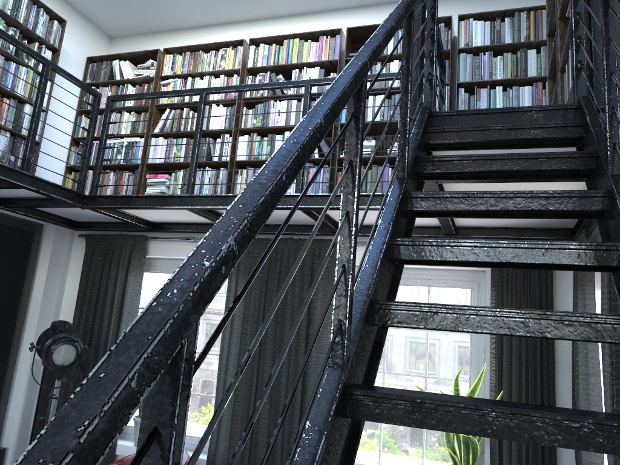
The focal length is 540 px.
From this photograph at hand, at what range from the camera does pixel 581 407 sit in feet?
9.95

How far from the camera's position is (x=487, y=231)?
3.95 meters

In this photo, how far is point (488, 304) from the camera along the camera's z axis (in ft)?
12.7

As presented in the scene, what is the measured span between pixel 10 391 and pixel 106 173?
226cm

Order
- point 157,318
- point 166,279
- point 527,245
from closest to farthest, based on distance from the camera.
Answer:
point 157,318 → point 527,245 → point 166,279

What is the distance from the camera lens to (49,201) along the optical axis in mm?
4232

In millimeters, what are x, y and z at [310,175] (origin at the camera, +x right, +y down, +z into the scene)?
(7, -287, 4306)

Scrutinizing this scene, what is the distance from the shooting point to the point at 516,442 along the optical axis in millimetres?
3525

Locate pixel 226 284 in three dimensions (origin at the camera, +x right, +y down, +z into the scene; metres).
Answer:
(-0.74, 0.65, 4.75)

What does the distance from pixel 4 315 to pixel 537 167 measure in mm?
4597

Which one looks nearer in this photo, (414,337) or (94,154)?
(414,337)

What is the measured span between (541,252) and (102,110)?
4796mm

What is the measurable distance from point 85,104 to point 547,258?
500 centimetres

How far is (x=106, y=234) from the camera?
501cm

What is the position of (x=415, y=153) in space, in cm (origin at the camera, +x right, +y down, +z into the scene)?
(34, -19, 173)

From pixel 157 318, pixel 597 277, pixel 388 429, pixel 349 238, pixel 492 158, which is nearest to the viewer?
pixel 157 318

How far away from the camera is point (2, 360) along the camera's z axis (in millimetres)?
4620

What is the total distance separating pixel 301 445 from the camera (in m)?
0.84

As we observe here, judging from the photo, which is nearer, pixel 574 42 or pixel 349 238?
pixel 349 238

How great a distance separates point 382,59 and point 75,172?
10.2 ft

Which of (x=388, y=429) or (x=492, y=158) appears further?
(x=388, y=429)

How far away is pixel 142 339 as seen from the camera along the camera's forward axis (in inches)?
16.9

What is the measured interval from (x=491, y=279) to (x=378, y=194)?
117 centimetres
